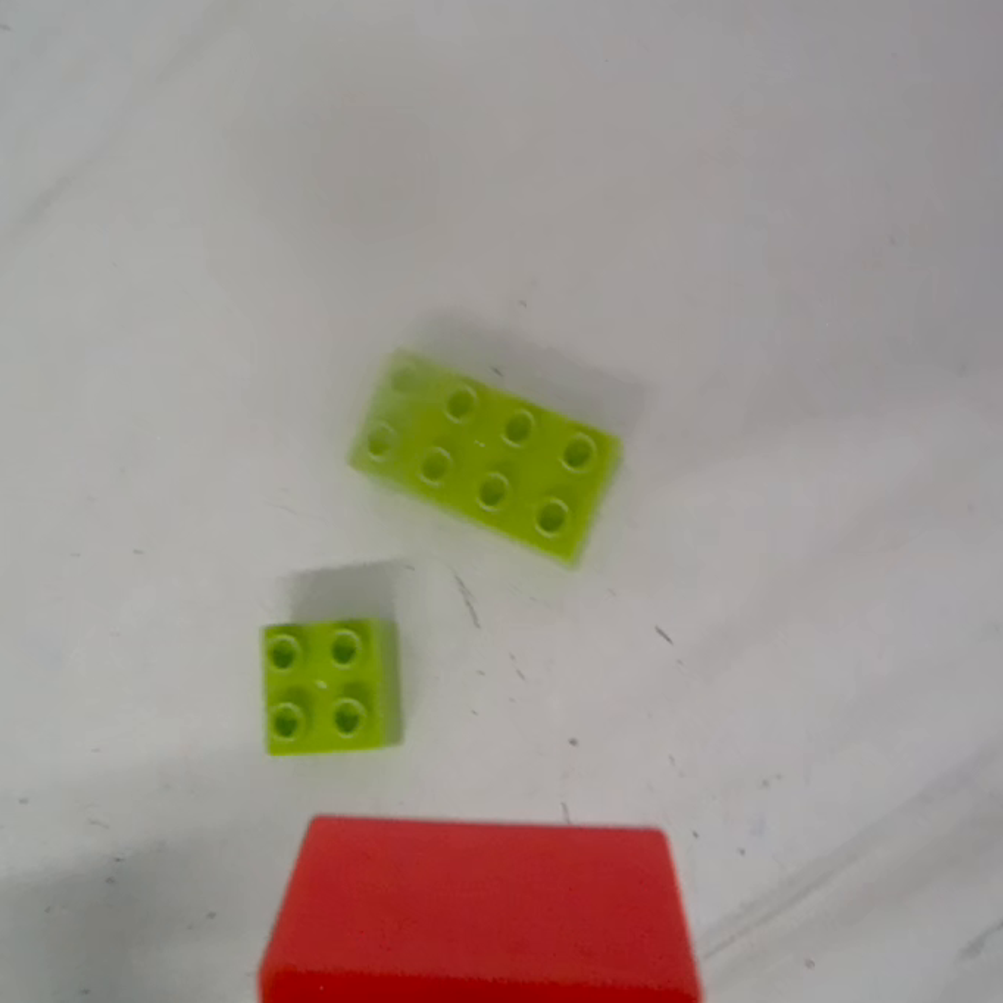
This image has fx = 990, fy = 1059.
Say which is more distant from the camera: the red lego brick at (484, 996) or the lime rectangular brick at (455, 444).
The lime rectangular brick
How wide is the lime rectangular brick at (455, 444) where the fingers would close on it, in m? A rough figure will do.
0.03 metres
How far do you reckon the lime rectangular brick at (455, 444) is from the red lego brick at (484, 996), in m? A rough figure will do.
0.19 metres
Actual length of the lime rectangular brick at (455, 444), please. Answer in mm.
64 millimetres
